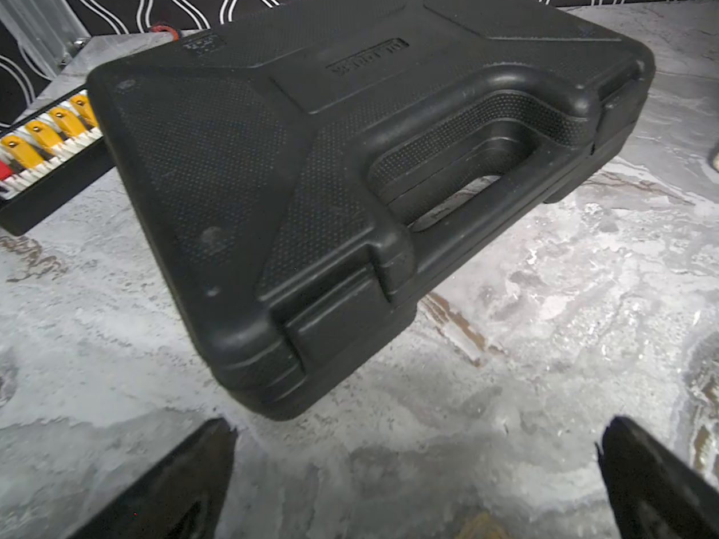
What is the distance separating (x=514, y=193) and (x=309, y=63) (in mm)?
114

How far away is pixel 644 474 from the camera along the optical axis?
7.5 centimetres

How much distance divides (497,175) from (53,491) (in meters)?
0.221

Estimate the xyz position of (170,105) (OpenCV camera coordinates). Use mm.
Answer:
(-79, -67, 175)

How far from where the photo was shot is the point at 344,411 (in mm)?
159

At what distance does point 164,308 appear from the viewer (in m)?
0.201

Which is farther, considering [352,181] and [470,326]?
[470,326]

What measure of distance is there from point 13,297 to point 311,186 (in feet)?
0.570

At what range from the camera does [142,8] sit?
395mm

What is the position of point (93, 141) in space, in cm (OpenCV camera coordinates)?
(-15.8, -7.5, 25.7)

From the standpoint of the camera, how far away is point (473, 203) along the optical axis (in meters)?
0.146

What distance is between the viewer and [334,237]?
12.3 centimetres

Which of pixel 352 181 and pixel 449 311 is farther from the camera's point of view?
pixel 449 311

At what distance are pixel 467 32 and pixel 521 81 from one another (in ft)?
0.154

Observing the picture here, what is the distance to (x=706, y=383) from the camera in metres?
0.137

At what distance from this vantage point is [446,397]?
0.154 m

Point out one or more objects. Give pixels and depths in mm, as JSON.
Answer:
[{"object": "closed black case", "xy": [355, 167], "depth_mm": 141}, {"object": "connector board", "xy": [41, 137], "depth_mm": 254}]
